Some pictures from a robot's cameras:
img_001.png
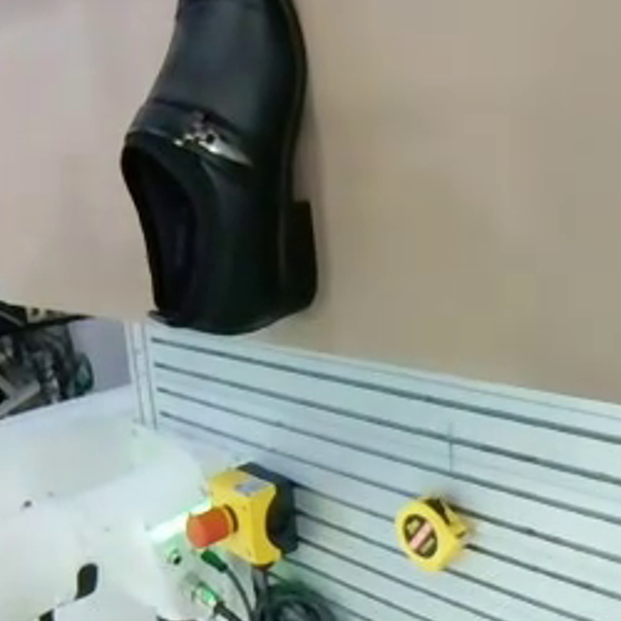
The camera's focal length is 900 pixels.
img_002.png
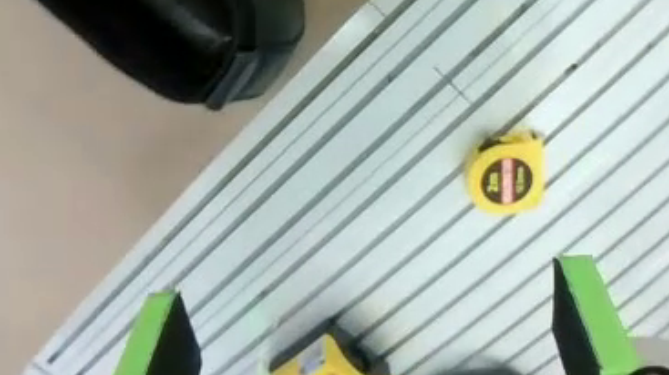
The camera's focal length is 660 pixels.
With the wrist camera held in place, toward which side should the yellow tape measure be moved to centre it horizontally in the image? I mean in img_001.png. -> left
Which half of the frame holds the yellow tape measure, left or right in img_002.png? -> right
